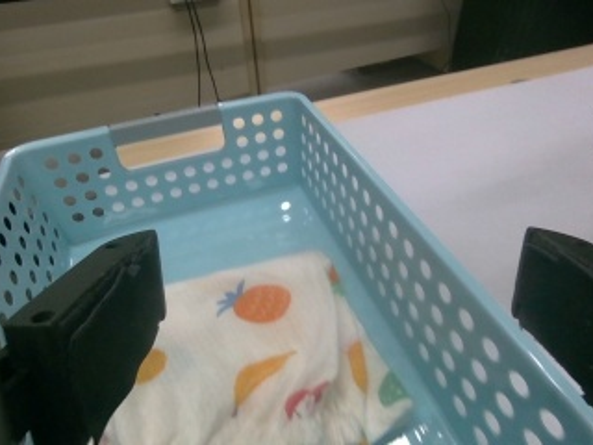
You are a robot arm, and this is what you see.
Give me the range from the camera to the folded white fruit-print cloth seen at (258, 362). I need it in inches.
Somewhere near 8.6 inches.
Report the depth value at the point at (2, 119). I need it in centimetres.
I'd say 123.4 centimetres.
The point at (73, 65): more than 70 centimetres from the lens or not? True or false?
True
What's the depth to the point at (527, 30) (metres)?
It's 1.351 metres away.
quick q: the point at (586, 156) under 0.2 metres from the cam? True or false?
False
